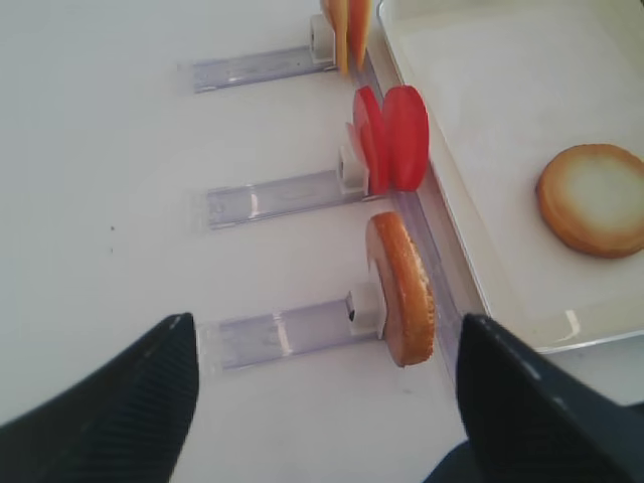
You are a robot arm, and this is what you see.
- For this photo, is point (35,325) or point (305,65) closer to the camera?
- Point (35,325)
- I'd like the distance from the camera to point (394,370). Round it.
- 34 cm
- Measure the straight-line distance from point (394,370) to point (309,299). Round it.
- 8 cm
- Measure the straight-line distance from point (35,325) to point (533,213). Round it.
- 39 cm
- Looking at this photo, what's the depth of point (533,213)? Round it.
- 40 cm
